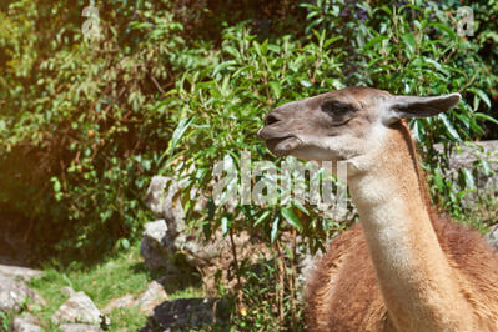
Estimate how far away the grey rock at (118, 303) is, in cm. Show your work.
Endpoints: (101, 310), (136, 297)
True size: about 34.5 cm
Apparent size = sqrt((136 - 101)^2 + (310 - 297)^2) = 37 px
Focal length: about 620 px
Depth = focal length * true size / apparent size = 620 * 34.5 / 37 = 578.1 cm
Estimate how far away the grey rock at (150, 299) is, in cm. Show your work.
Endpoints: (138, 307), (164, 286)
True size: about 30.5 cm
Apparent size = sqrt((164 - 138)^2 + (307 - 286)^2) = 33 px
Depth = focal length * true size / apparent size = 620 * 30.5 / 33 = 573.0 cm
